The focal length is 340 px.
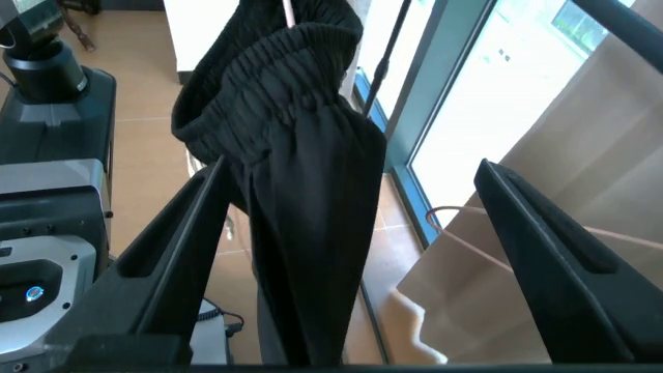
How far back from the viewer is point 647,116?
1.573 feet

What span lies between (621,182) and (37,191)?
872mm

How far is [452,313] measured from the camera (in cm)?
109.8

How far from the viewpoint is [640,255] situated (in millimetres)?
519

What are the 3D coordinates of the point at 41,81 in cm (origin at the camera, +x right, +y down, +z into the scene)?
(-42.4, -15.6, 48.7)

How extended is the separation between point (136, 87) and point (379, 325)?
174.8 centimetres

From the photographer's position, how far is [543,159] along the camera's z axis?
26.11 inches

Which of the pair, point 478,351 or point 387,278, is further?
point 387,278

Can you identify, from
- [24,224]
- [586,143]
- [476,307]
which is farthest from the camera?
[476,307]

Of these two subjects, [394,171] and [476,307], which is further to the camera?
[394,171]

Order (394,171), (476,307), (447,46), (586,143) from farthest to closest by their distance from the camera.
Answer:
(394,171)
(447,46)
(476,307)
(586,143)

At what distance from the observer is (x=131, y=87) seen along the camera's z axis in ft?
5.974

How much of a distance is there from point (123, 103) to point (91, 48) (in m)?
0.539

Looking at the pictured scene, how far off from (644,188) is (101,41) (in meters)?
2.568

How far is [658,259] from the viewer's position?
1.634 feet

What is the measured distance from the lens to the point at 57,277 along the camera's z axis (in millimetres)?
407

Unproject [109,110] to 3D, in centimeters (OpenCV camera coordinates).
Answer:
(-36.3, -12.6, 54.6)

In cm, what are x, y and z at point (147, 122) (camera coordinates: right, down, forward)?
(-92.3, -32.5, 169.2)

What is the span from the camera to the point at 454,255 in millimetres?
1026

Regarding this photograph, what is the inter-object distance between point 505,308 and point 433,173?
32.44 inches

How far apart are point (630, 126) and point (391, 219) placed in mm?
1018

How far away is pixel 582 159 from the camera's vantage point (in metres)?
0.585

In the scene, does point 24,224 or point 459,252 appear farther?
point 459,252
